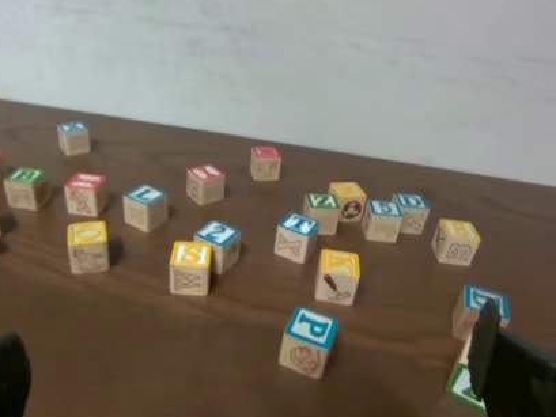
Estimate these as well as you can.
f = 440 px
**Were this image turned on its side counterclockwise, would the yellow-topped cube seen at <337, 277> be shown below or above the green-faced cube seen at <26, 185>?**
above

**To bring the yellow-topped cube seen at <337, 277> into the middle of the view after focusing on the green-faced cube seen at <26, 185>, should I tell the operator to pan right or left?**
right

